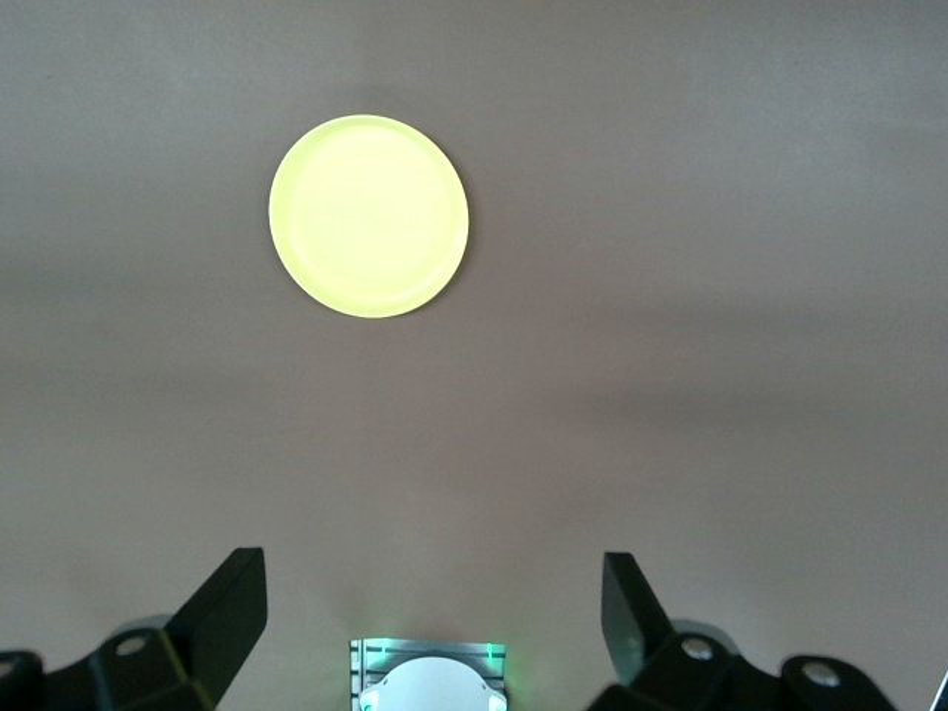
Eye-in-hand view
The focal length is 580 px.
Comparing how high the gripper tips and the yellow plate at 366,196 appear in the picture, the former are lower.
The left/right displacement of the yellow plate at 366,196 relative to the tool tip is 9.1 centimetres left.
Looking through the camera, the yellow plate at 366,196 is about 54.1 centimetres away.
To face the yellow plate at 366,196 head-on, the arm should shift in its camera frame up.
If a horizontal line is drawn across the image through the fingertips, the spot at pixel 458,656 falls below it.
